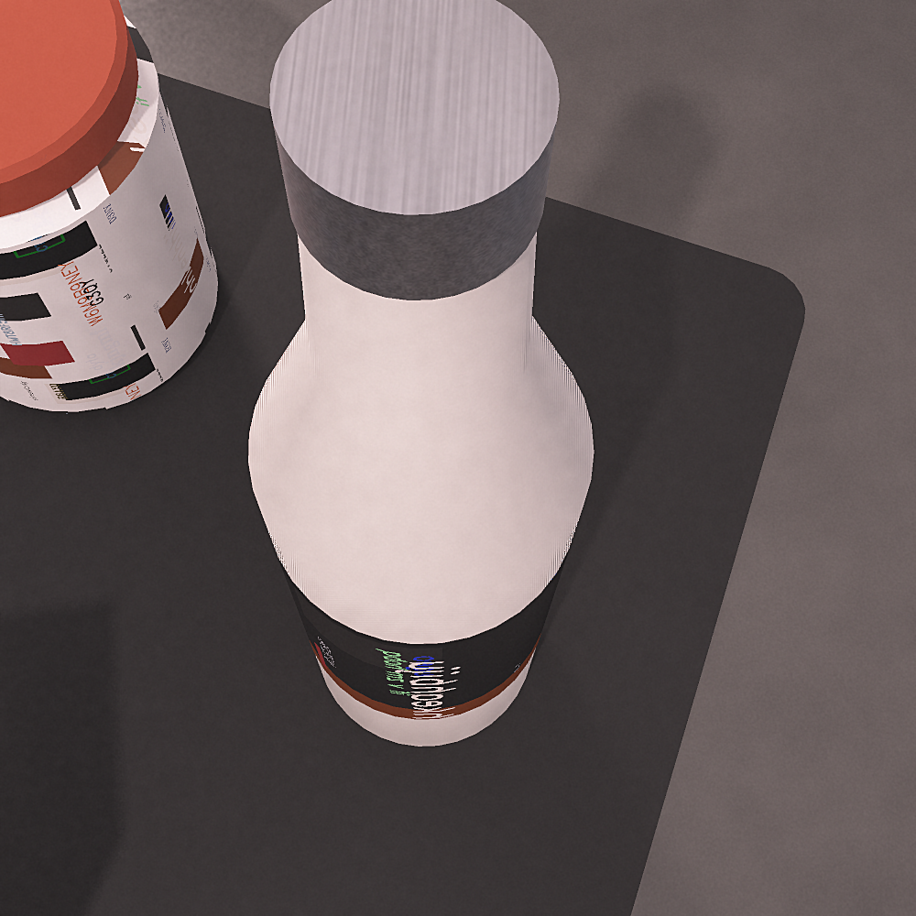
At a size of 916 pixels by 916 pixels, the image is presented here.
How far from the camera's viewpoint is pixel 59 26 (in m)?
0.276

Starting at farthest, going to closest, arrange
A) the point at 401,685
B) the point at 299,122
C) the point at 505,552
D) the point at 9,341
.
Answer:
1. the point at 9,341
2. the point at 401,685
3. the point at 505,552
4. the point at 299,122

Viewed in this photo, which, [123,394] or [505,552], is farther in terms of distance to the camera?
[123,394]

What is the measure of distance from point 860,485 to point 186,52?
0.262 m

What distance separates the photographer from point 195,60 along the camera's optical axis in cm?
41.5

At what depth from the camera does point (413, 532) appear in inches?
7.33

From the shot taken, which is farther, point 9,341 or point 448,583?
point 9,341

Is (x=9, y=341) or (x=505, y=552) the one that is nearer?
(x=505, y=552)

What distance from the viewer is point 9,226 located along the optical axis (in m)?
0.275

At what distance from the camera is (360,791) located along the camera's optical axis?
32.4cm

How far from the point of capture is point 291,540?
0.202 metres

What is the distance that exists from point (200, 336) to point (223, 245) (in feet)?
0.126

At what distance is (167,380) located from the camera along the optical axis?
369mm

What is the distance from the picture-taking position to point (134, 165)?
0.937 feet

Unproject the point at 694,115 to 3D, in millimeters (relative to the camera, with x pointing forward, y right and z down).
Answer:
(410, 79, -115)

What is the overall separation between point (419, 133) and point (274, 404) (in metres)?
0.078

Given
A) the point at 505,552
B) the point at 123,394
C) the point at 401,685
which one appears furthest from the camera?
the point at 123,394

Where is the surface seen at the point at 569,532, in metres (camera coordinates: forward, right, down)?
(0.207, 0.019, 0.013)

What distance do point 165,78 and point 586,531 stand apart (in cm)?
20.9

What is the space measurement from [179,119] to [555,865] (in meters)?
0.262

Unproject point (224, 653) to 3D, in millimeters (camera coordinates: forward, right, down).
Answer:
(338, -64, 54)

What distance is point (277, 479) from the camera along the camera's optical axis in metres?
0.197

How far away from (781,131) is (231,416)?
0.672 ft
